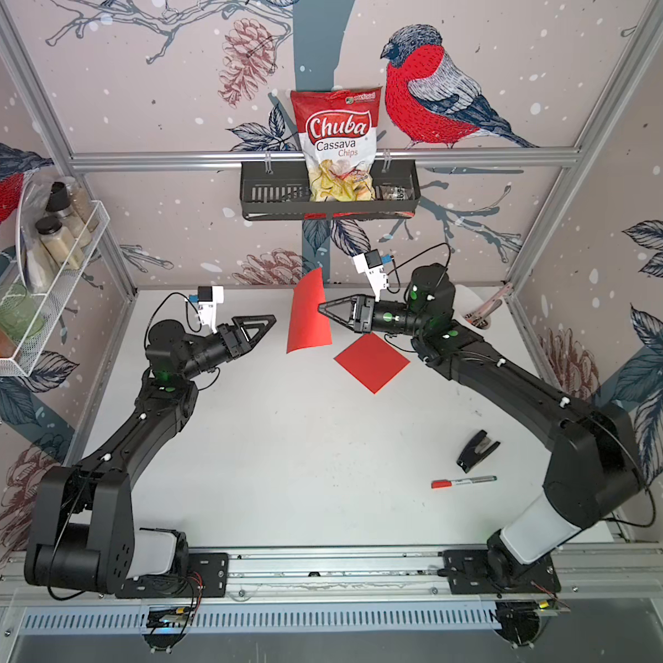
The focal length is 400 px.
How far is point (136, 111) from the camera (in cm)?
90.0
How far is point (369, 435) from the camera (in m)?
0.928
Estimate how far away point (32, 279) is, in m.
0.712
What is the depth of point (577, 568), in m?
0.764
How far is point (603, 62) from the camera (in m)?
0.818
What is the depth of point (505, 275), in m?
1.259
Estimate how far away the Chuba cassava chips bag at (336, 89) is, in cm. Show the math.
True size ≈ 17.9 cm
Edges: (292, 90), (381, 88)
Apparent size = √((381 - 292)² + (90 - 88)²) = 89 px
Distance from the camera = focal length · true size / apparent size = 400 · 17.9 / 89 = 80.4 cm
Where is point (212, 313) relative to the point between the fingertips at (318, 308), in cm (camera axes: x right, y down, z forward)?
-19.2, 1.0, -1.0
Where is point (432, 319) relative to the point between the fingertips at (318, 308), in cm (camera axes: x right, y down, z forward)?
17.7, 2.0, -10.0
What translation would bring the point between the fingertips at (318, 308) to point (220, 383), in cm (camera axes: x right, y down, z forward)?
-17.8, 13.7, -0.6
